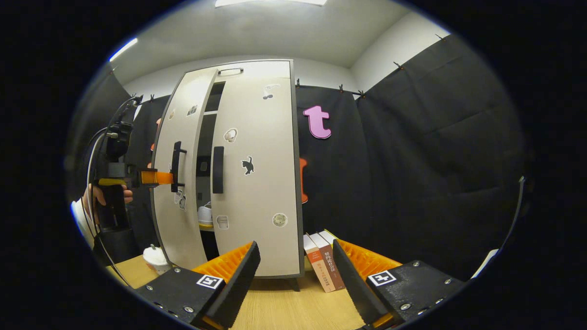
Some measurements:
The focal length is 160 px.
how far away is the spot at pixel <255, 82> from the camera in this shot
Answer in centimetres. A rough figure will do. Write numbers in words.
forty-nine centimetres

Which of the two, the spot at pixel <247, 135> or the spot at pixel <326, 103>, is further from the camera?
the spot at pixel <326, 103>

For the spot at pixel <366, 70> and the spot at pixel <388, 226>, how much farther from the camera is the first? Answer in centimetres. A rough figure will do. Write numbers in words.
seventy-five centimetres

